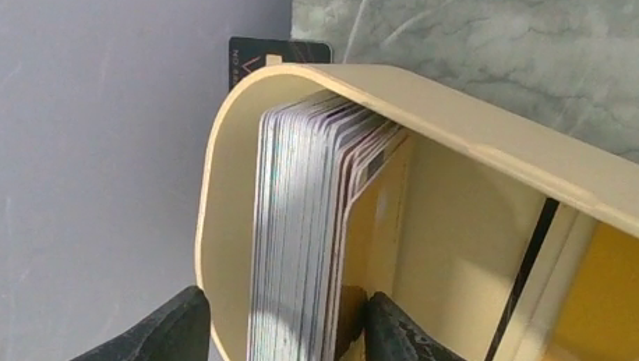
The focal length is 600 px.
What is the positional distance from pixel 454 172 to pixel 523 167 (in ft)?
0.181

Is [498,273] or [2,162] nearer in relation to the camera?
[498,273]

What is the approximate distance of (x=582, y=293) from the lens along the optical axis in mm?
138

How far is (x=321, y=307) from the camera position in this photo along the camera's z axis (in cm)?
12.9

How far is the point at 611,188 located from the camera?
0.105m

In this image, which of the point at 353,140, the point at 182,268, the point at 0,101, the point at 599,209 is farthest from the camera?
the point at 182,268

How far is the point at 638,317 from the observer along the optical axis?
0.129 metres

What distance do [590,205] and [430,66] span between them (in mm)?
85

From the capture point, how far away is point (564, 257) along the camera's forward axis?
5.57 inches

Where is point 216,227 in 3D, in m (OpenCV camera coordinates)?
(-0.026, 0.012, 0.151)

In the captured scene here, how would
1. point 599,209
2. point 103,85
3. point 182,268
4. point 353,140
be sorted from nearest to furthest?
1. point 599,209
2. point 353,140
3. point 103,85
4. point 182,268

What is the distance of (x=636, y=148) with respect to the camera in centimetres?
13.5

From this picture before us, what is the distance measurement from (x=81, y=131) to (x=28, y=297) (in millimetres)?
57

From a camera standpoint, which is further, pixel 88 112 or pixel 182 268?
pixel 182 268

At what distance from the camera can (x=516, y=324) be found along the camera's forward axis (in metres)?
0.152

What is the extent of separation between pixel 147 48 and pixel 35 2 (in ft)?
0.124

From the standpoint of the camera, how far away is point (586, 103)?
142 mm

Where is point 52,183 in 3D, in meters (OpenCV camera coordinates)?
(-0.085, 0.001, 0.191)

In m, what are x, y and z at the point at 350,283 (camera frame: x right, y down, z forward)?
(0.007, 0.023, 0.131)

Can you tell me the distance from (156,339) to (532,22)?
113 mm

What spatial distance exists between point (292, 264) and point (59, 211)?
10.2 cm

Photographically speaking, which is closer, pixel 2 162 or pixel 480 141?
pixel 480 141

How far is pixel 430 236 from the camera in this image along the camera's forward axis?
16.9cm
